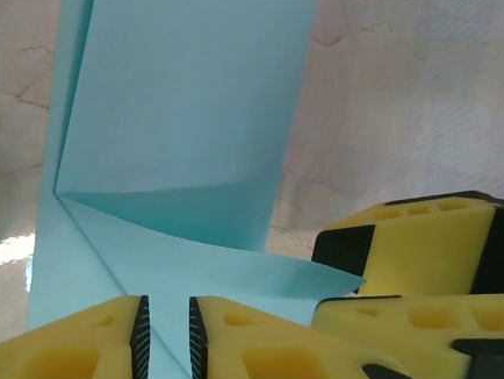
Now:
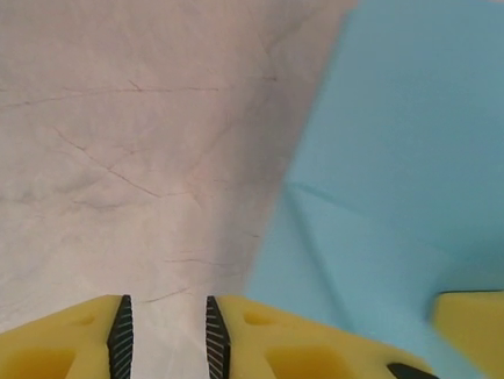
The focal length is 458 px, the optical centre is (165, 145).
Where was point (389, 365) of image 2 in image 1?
on the gripper
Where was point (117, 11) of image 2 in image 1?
out of view
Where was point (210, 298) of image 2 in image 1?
on the gripper
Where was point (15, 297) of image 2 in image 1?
out of view
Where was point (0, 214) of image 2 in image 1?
out of view
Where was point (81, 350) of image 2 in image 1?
on the gripper
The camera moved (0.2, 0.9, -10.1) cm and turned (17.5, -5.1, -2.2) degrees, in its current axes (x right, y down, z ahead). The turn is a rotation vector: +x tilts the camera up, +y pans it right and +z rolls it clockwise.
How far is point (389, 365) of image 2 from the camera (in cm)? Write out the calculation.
Match in image 1: it moves with the camera, so can't triangulate
Depth ~ 6.2 cm
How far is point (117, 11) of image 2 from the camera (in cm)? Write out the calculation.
Match in image 1: out of view, so can't triangulate
Depth ~ 20.6 cm
